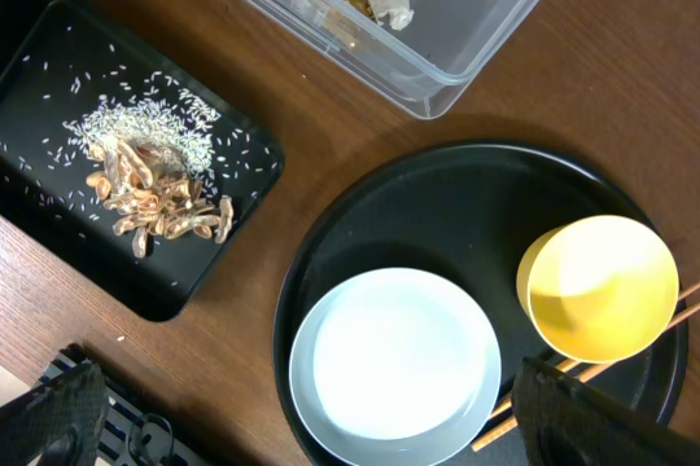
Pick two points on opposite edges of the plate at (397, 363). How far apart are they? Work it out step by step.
Actual size ≈ 18.8 cm
Opposite edges: (288, 366), (501, 366)
Size in pixels = 501 - 288 = 213 px
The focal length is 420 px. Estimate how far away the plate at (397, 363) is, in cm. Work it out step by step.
Distance from the camera = focal length · actual size / size in pixels = 420 · 18.8 / 213 = 37.1 cm
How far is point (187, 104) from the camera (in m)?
0.375
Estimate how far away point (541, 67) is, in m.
0.374
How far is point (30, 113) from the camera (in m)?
0.378
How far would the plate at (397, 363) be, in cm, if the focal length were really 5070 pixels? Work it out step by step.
Distance from the camera = focal length · actual size / size in pixels = 5070 · 18.8 / 213 = 447.5 cm
